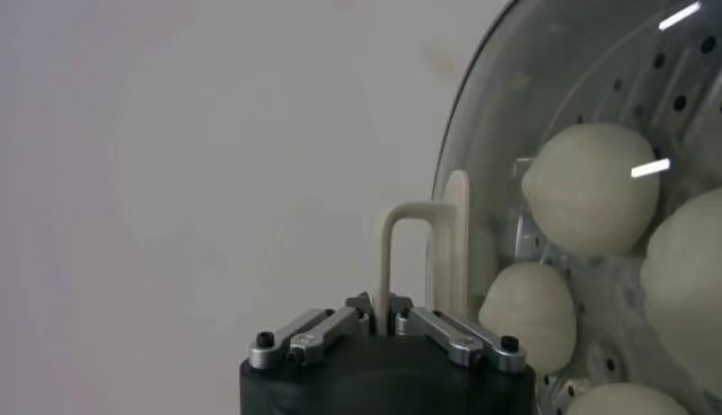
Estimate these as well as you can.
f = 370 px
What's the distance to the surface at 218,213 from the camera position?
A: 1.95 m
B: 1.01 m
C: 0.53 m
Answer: C
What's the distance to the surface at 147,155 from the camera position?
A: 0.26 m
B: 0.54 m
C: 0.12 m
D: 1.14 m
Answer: B
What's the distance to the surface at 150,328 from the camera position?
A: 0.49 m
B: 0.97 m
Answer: A
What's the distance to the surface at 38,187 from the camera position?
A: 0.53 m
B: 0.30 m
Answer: A
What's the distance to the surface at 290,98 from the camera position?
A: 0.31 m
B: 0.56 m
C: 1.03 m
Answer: B
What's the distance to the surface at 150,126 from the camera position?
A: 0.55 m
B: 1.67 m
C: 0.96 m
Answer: A
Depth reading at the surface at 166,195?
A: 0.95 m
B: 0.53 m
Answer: B
